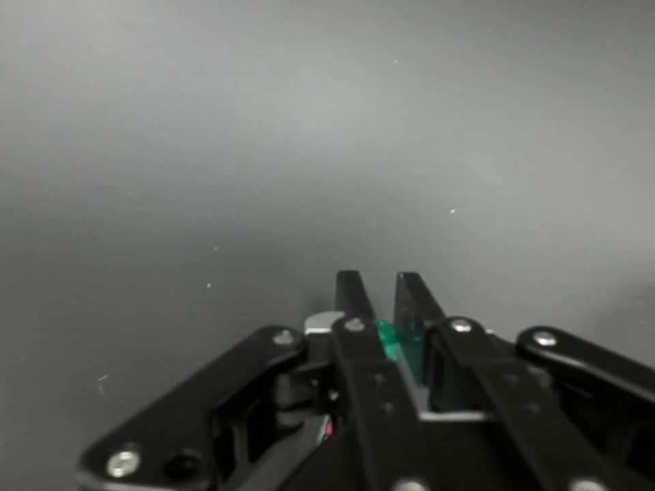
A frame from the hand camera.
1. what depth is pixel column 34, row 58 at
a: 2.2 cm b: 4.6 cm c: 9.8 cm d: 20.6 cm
d
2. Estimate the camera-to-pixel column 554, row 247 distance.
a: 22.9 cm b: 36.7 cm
a
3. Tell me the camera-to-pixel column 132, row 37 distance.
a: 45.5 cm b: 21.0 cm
b
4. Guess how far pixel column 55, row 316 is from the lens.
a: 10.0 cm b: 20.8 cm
b
